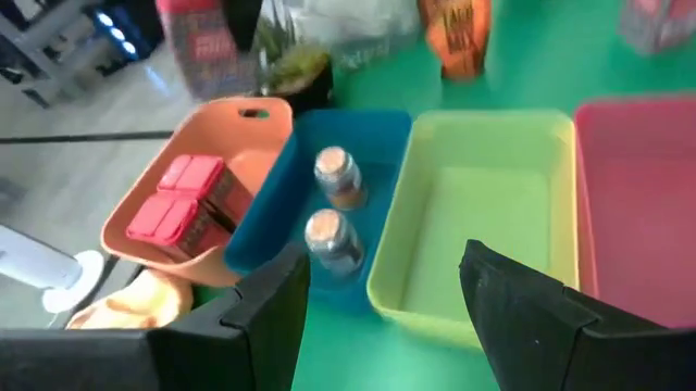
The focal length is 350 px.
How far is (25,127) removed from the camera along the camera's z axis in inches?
118.43

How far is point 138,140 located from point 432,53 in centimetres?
240.9

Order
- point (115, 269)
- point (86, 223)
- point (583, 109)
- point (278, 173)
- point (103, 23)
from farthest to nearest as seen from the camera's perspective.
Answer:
point (103, 23), point (86, 223), point (115, 269), point (278, 173), point (583, 109)

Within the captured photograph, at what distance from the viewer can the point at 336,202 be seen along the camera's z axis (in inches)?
14.25

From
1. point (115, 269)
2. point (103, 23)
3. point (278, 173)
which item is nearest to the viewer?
point (278, 173)

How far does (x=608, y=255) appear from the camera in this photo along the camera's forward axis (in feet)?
0.907

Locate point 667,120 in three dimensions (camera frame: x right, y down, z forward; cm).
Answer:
(25.0, -6.3, 27.6)

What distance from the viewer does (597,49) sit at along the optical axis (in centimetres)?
41.2

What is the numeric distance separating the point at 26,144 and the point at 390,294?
3.685 meters

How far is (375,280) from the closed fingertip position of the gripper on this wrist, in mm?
152

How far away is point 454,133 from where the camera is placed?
332 mm

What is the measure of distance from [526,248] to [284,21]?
15.87 inches

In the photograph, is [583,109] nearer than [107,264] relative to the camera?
Yes

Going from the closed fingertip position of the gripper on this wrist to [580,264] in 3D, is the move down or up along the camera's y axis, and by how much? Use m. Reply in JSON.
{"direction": "down", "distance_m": 0.025}

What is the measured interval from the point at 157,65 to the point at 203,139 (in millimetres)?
3148

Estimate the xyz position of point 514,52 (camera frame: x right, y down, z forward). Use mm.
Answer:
(211, -189, 450)

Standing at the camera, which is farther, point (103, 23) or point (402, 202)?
point (103, 23)

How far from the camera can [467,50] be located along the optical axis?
1.371 ft

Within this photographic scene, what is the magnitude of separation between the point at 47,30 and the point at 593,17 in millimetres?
3666

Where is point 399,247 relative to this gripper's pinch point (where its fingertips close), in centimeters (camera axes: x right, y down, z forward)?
(3.1, 2.1, 18.8)

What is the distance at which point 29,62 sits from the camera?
9.362 ft

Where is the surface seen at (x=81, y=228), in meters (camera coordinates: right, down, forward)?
(-1.522, 0.166, 1.965)

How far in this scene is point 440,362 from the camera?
26.8 centimetres

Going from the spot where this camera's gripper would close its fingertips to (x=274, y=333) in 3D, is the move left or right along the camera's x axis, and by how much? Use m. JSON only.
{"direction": "left", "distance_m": 0.026}

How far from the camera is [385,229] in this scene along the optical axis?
0.883 ft

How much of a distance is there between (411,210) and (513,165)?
0.371ft

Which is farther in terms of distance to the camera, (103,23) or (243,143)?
(103,23)
